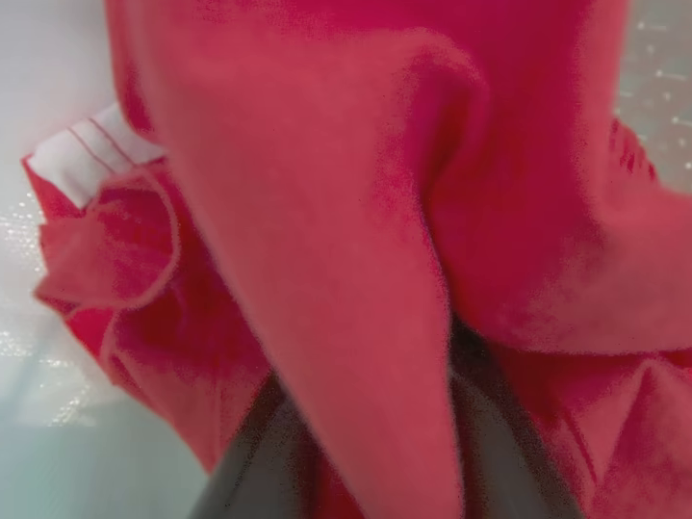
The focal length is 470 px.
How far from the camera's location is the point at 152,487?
0.443 feet

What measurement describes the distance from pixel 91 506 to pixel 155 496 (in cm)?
1.6

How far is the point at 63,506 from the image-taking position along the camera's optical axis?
0.418 feet

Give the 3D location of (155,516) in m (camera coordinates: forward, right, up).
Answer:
(0.134, -0.054, -0.073)

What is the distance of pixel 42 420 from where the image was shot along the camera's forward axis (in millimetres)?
129

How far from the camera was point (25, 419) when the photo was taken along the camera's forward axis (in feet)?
0.419

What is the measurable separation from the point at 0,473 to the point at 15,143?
86mm

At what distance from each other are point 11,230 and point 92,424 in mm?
56

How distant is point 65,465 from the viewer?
0.129 m

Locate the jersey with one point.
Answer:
[336,222]

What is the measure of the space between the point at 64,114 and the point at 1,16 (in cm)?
2.5

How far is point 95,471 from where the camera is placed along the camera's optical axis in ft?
0.431

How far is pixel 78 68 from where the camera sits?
0.349 feet

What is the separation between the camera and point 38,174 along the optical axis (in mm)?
115

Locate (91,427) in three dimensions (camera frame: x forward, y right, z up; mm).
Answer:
(132, -70, -47)
